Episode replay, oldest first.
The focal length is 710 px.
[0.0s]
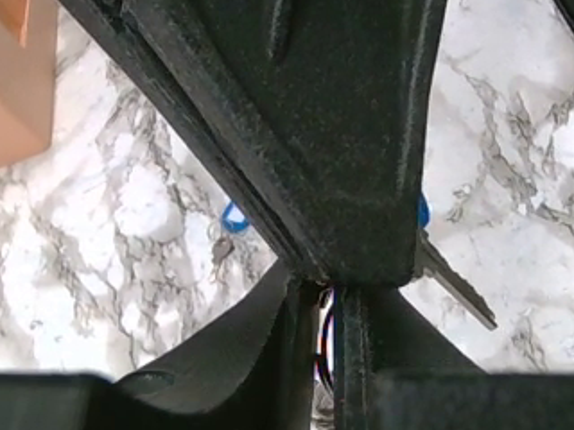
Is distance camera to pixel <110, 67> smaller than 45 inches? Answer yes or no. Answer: Yes.
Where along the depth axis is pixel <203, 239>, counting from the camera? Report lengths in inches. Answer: About 19.3 inches.
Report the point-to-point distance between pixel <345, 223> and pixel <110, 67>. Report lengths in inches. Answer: About 22.4 inches.
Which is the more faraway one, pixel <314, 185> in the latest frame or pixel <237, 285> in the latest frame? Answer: Pixel <237, 285> in the latest frame.
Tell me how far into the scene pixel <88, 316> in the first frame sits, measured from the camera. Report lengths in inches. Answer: About 19.3 inches.
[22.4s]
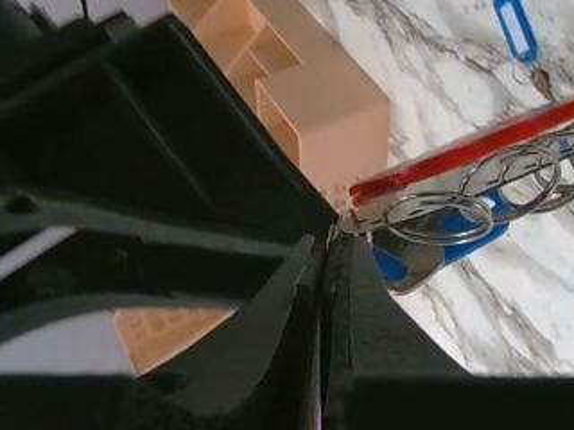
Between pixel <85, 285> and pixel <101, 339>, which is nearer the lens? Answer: Pixel <85, 285>.
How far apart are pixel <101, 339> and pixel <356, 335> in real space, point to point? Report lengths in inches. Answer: About 31.3 inches.
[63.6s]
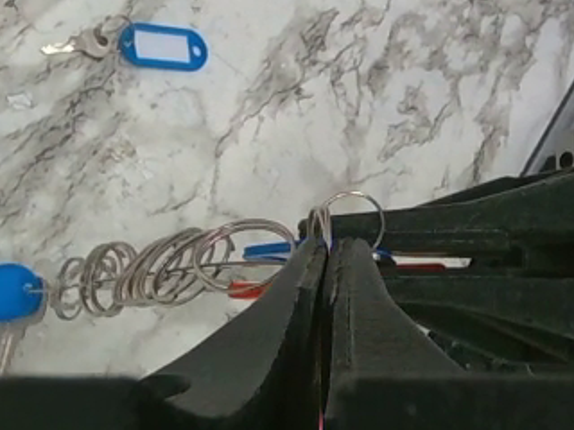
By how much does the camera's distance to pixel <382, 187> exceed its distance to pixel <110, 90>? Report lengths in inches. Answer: About 4.6 inches.
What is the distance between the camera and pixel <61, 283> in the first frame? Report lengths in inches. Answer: About 20.2 inches.
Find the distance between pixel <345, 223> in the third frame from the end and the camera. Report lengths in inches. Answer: About 3.7 inches.
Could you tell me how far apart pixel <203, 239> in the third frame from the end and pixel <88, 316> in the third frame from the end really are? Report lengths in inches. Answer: About 3.6 inches.
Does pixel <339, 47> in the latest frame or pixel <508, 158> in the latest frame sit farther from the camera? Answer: Pixel <508, 158> in the latest frame.
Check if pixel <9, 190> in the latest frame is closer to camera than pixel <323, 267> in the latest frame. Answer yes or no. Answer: No.
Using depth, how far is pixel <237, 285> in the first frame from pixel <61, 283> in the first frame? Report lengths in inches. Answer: About 5.3 inches.
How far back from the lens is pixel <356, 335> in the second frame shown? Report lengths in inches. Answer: About 3.6 inches.
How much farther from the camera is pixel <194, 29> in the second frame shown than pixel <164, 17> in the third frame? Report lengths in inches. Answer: 15.0 inches.
